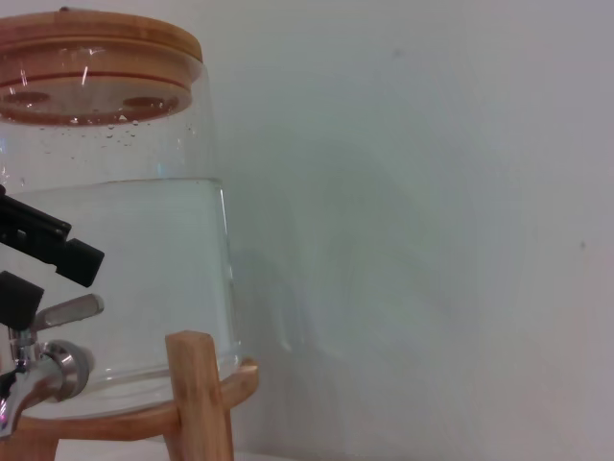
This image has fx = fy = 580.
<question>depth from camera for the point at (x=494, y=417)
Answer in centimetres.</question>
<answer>41.7 centimetres.</answer>
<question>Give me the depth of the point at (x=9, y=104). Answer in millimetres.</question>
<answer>325 millimetres.</answer>
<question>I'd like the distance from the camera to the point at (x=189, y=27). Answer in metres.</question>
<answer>0.516 metres.</answer>
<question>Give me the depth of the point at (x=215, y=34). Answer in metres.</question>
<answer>0.503 metres.</answer>
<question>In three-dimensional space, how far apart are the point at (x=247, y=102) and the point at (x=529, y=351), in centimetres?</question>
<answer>29.3 centimetres.</answer>
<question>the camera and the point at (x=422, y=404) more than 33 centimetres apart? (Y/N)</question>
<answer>Y.</answer>
